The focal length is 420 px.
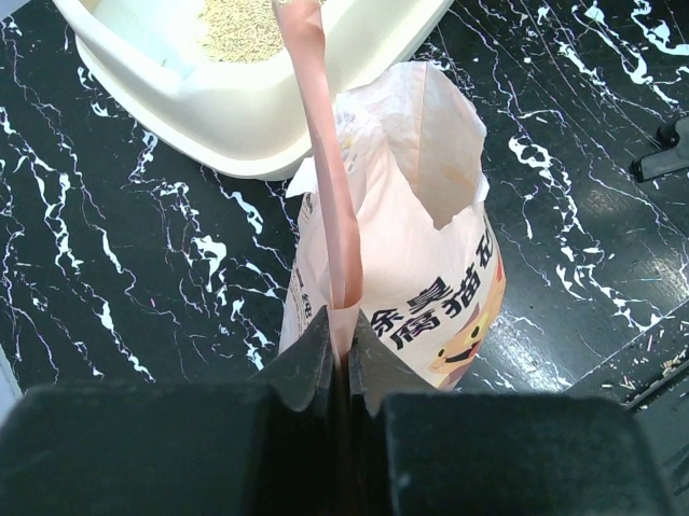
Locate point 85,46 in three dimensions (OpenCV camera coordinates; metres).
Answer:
(-0.222, -0.182, 0.359)

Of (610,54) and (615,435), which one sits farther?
(610,54)

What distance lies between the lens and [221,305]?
0.403 metres

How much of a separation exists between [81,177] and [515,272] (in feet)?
1.501

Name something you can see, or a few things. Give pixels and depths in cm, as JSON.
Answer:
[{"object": "bag", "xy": [431, 279], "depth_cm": 17.8}]

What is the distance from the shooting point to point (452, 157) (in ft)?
0.630

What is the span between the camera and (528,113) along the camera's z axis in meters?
0.398

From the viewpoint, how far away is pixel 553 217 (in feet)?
1.233

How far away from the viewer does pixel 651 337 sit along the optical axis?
1.149 ft

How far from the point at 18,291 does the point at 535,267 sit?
0.516 meters

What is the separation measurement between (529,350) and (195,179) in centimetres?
36.0

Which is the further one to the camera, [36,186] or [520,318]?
[36,186]

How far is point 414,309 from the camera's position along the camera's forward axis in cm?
18.9

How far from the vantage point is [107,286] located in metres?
0.425

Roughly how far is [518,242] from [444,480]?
1.240 ft

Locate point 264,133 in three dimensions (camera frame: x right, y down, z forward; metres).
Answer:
(-0.059, -0.092, 0.311)

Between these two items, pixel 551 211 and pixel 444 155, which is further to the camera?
pixel 551 211

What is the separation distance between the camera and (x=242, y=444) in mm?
31
